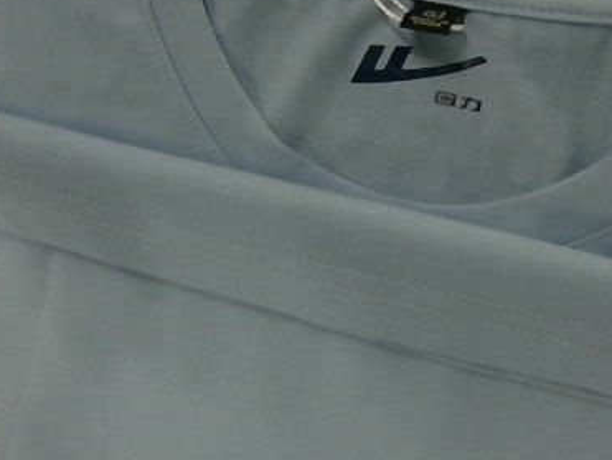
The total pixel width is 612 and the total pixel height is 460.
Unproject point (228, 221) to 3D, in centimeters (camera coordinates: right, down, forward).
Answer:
(-2.3, -0.3, 23.7)

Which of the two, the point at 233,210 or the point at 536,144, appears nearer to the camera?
the point at 536,144

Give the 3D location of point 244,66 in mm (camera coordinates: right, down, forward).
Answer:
(-18, -49, 230)

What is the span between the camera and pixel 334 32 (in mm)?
220

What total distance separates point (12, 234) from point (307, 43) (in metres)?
0.115

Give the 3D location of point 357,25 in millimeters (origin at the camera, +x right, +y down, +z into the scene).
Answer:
(15, -60, 218)

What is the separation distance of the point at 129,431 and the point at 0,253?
0.071m

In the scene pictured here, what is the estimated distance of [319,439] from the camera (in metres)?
0.241

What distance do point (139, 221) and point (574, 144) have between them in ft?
0.439

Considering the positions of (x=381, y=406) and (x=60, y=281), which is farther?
(x=60, y=281)

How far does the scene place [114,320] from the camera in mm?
252

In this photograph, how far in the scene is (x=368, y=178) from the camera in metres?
0.225

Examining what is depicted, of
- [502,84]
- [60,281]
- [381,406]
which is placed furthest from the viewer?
[60,281]

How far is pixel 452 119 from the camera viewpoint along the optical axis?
215mm

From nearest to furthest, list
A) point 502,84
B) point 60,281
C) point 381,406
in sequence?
1. point 502,84
2. point 381,406
3. point 60,281

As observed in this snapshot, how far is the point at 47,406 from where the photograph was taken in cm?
26.3

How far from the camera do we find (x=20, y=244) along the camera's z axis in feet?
0.843

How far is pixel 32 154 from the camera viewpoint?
9.85 inches

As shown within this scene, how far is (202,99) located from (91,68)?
0.037 metres

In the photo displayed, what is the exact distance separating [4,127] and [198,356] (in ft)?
0.313

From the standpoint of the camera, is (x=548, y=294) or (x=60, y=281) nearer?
(x=548, y=294)

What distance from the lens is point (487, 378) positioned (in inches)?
8.83

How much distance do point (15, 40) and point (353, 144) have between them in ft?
0.373
